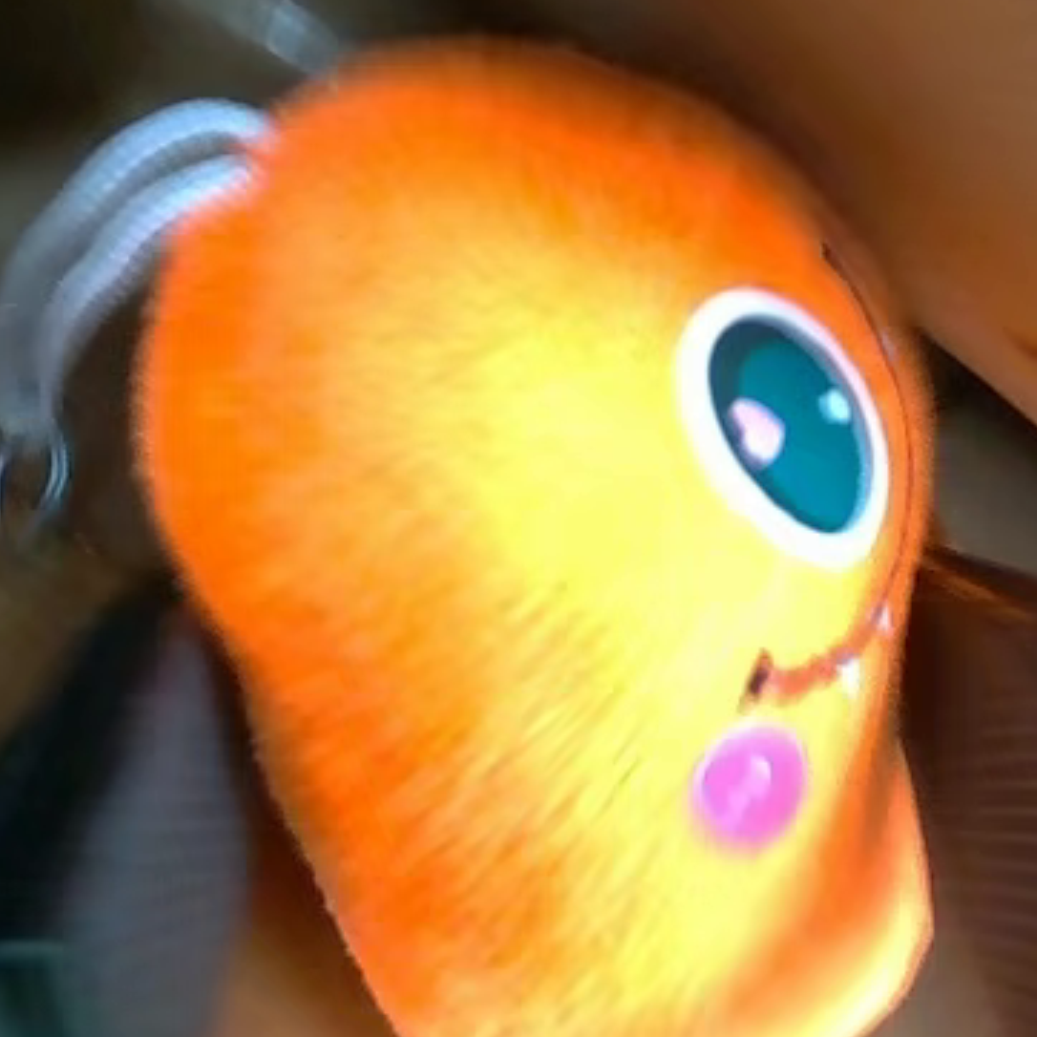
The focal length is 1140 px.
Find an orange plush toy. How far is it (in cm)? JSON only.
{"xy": [551, 608], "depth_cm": 7.3}
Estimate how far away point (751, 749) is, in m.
0.081
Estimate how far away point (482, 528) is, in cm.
7.4
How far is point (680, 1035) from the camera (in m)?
0.082
